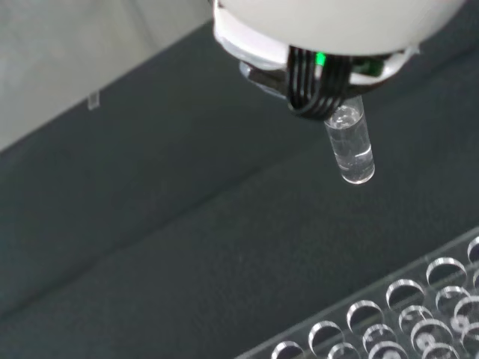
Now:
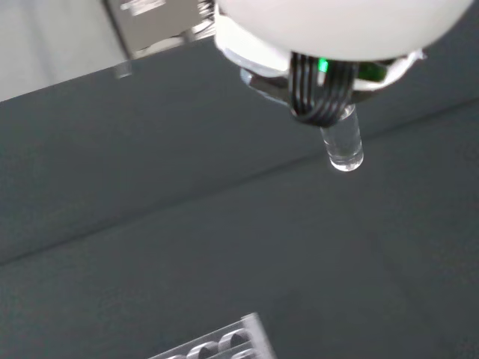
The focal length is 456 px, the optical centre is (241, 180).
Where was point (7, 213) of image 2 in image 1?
[154, 177]
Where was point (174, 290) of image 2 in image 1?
[357, 221]
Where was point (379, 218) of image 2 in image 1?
out of view
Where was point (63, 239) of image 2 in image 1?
[217, 190]
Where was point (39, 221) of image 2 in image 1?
[187, 178]
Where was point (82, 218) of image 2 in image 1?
[231, 166]
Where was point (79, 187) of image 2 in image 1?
[219, 137]
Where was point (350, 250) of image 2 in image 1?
out of view
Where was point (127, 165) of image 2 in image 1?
[264, 105]
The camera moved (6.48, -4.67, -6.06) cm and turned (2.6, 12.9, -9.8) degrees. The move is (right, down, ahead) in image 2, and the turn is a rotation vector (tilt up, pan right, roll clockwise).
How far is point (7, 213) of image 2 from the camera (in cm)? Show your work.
Same point in image 1: (154, 177)
Lens distortion: small
With the camera's turn undone = (154, 177) rotated by (-2.6, -12.9, 9.8) degrees = (41, 173)
Shift in y = 173 − 213 = -40 px
Pixels from centre = 173 − 180 = -7 px
Depth = (focal length × move down − pixels from centre × move ahead) / shift = (456 × (-4.67) − (-7) × (-6.06)) / (-40) = (-2129.52 − 42.42) / (-40) = -2171.94 / (-40) = 54.3 cm
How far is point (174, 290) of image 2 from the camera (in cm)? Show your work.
Same point in image 1: (357, 221)
Lens distortion: small
With the camera's turn undone = (357, 221) rotated by (-2.6, -12.9, 9.8) degrees = (243, 251)
Shift in x = 243 − 174 = 69 px
Pixels from centre = 243 − 241 = 2 px
Depth = (focal length × move right − pixels from centre × move ahead) / shift = (456 × 6.48 − 2 × (-6.06)) / 69 = (2954.88 − (-12.12)) / 69 = 2967 / 69 = 43.0 cm
